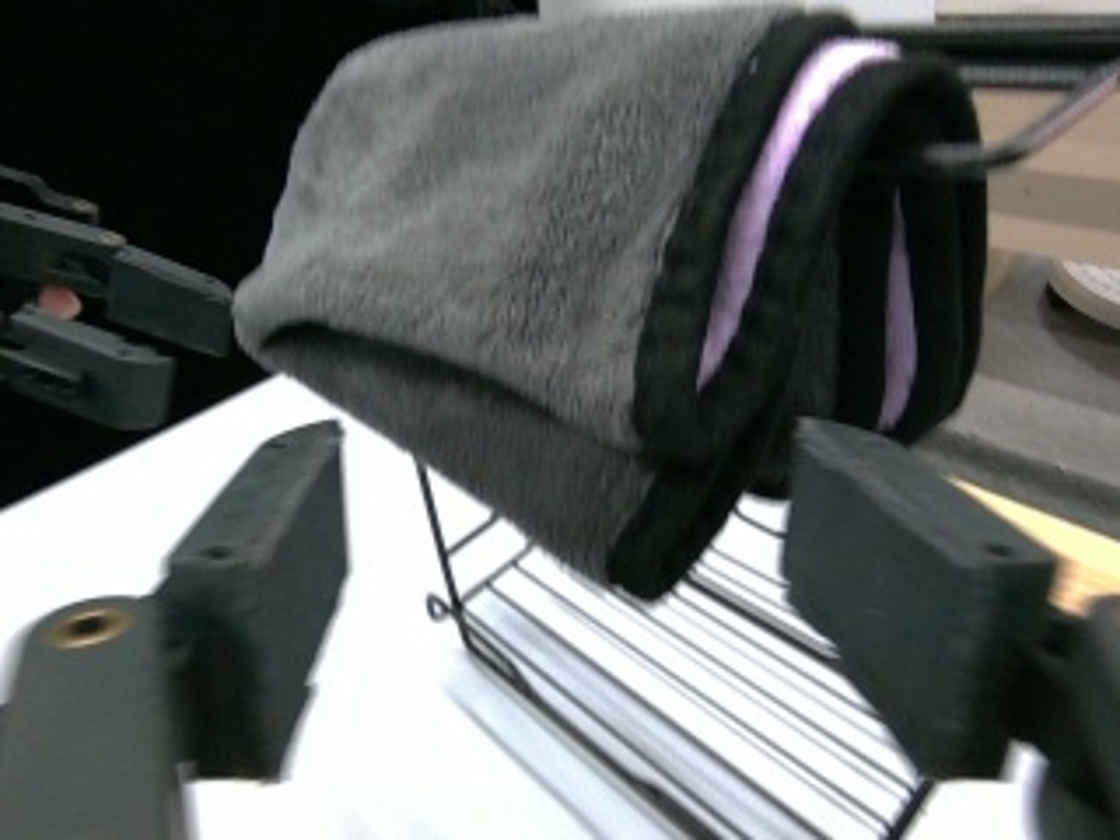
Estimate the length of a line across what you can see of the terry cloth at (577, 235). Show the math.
Physical size ≈ 16.8 cm
Opposite edges: (308, 115), (957, 404)
Size in the image = sqrt((957 - 308)^2 + (404 - 115)^2) = 710 px
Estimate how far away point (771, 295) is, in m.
0.125
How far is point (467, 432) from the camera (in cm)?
16.2
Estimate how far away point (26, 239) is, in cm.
24.1
